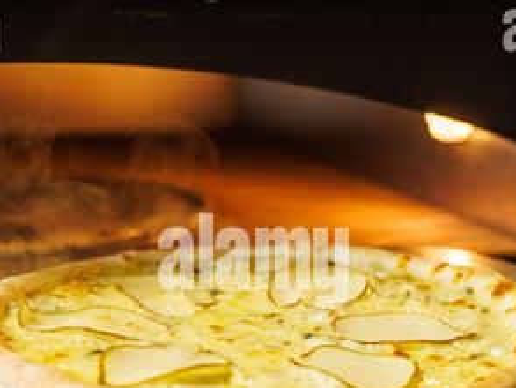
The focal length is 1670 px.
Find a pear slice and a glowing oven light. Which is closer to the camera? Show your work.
Pear slice: pixel (95, 321), depth ≈ 93.0 cm
Glowing oven light: pixel (448, 129), depth ≈ 122.1 cm
Depths: 93.0 < 122.1
Closer to the camera: pear slice
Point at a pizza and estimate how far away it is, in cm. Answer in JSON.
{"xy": [263, 353], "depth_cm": 89.6}
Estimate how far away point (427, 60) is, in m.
1.096
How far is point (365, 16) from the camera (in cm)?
107.5
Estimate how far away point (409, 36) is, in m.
1.088
